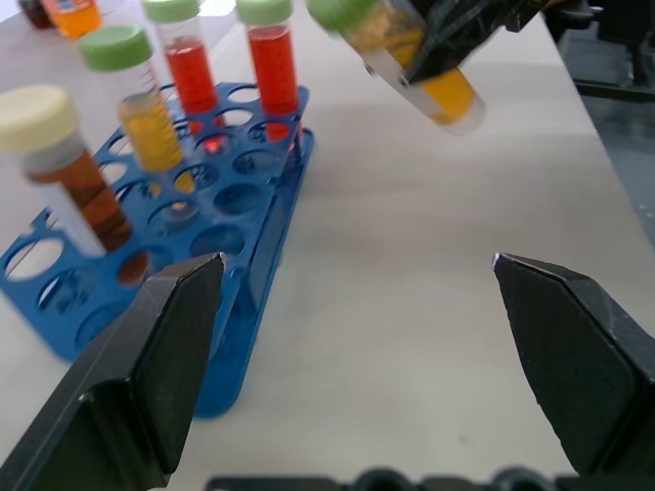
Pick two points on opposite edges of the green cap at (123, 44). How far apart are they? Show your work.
True span ≈ 3.3 cm
Endpoints: (83, 58), (146, 37)
Span in the image = √((146 − 83)² + (58 − 37)²) = 66 px
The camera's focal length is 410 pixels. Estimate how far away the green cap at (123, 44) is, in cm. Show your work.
Distance from the camera = focal length × true span / span in the image = 410 × 3.3 / 66 = 20.5 cm
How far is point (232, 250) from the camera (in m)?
0.217
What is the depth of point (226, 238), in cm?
21.8
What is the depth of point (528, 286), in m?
0.087
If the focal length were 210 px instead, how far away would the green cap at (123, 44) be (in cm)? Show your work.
Distance from the camera = focal length × true span / span in the image = 210 × 3.3 / 66 = 10.5 cm
